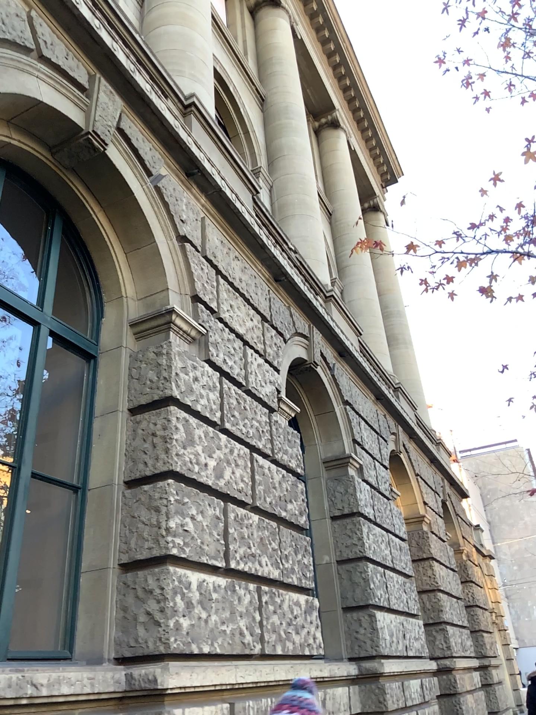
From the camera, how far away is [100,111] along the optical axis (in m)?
4.11

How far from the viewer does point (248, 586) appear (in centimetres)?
415

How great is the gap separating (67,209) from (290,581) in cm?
340

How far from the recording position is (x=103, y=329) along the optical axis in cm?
434

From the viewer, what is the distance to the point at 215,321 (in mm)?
4906

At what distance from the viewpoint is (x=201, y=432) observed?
4207 millimetres

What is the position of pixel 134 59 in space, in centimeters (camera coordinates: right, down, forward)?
(-101, -221, 449)

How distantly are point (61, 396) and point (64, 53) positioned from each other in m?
2.43

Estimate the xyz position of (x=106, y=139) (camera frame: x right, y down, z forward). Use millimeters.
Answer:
(-1126, -1475, 4156)

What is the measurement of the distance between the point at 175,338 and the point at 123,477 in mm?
1107

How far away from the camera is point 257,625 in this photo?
4078 mm

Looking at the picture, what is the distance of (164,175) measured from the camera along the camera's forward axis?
4797mm

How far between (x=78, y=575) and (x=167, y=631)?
68 cm

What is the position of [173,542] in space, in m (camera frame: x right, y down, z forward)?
(-0.56, 1.16, 3.57)

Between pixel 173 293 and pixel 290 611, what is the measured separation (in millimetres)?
2637

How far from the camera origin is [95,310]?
4.50m

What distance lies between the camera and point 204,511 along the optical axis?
3934 millimetres

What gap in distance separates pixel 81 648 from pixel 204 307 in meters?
2.55
